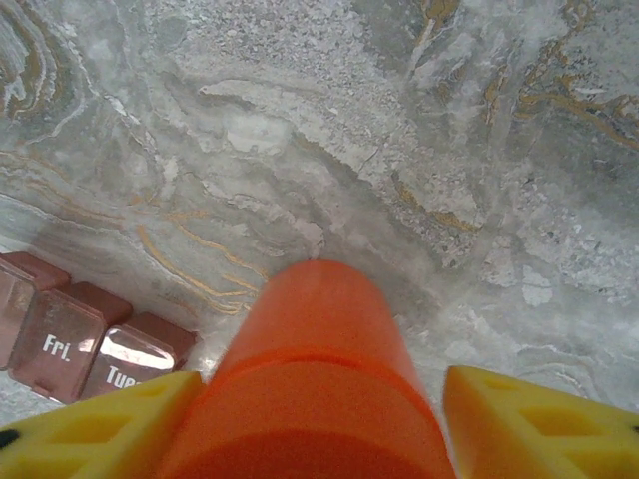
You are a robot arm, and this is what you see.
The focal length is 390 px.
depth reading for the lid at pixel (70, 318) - 14.1 cm
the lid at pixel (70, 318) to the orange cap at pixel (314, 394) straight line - 12.1 cm
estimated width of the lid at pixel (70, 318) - 2.9 cm
